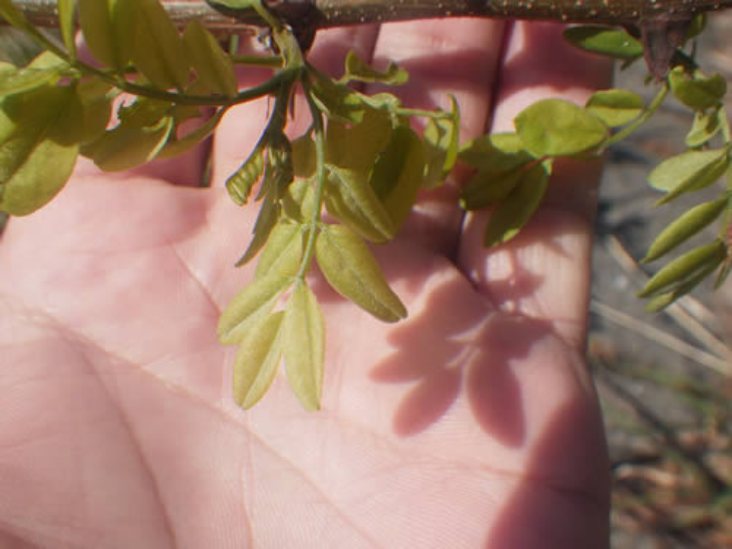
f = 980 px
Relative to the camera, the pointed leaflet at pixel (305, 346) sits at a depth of 14 centimetres.
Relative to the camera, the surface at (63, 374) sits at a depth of 17 centimetres.
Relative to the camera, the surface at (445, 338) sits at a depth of 17 centimetres.
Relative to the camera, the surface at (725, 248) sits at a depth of 16 centimetres.
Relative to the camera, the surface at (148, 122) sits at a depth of 14 centimetres.
